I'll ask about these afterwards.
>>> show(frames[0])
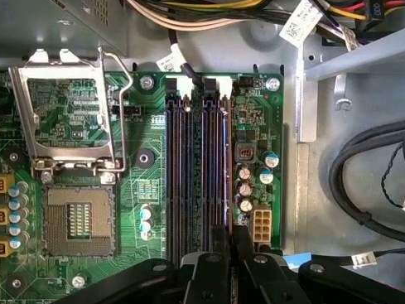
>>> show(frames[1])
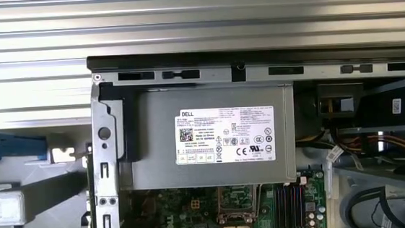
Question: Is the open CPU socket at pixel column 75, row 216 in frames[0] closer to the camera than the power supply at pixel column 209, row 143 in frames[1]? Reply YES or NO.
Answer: YES

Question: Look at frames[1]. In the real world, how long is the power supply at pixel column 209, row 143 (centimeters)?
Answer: 12.1 cm

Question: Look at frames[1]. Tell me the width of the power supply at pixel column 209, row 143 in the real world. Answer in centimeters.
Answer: 7.7 cm

